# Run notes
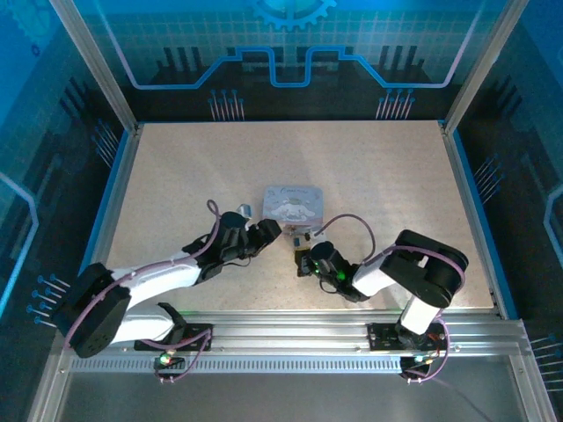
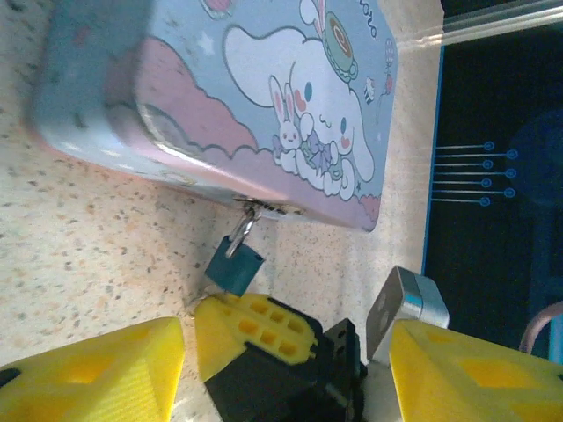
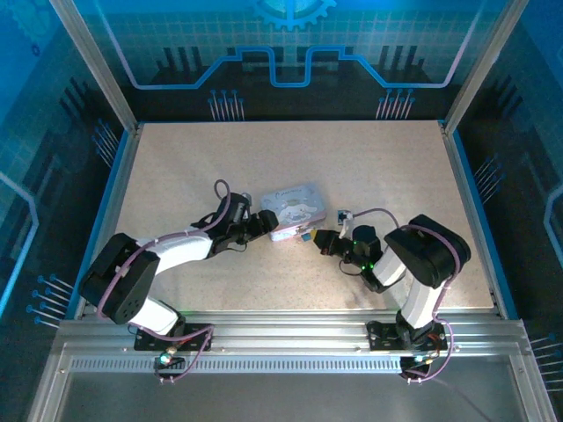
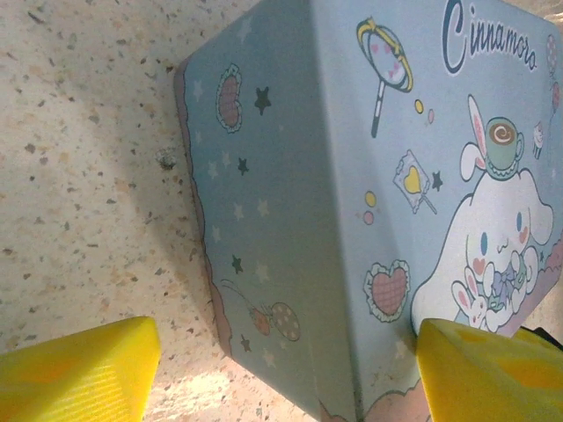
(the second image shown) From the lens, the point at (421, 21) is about 0.55 meters away.
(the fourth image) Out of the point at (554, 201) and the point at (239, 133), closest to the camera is the point at (239, 133).
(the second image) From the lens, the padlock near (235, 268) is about 0.18 meters away.
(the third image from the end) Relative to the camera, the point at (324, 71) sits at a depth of 0.15 meters.
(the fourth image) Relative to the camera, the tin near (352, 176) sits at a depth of 0.08 meters.
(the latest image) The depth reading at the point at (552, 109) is 0.16 meters.
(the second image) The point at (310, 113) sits 0.14 meters from the camera.
